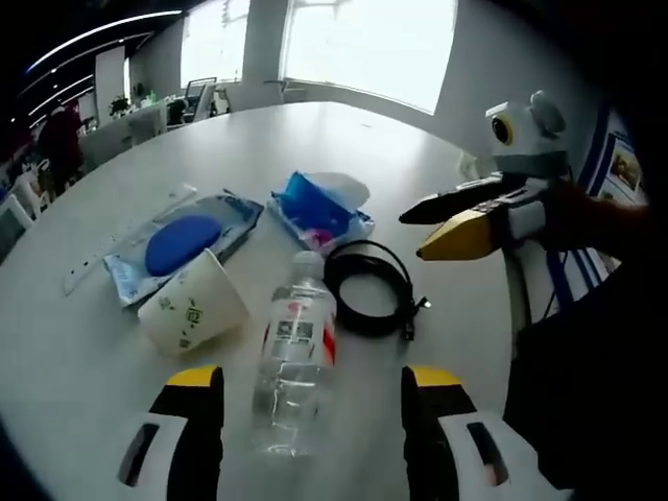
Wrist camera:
Operator: Estimate depth: the point at <329, 194>. Measure in cm. Round it.
Robot: 30
Operator: How far into the scene is the point at <354, 301>, counting from the camera (cm)? Round it.
Robot: 24
Operator: Which one is less deep in the scene, the point at <500, 269> or the point at <372, 356>?
Robot: point at <372, 356>
Operator: Is the separation between the point at <372, 406> and the camera under 30 centimetres? True or false?
Robot: true
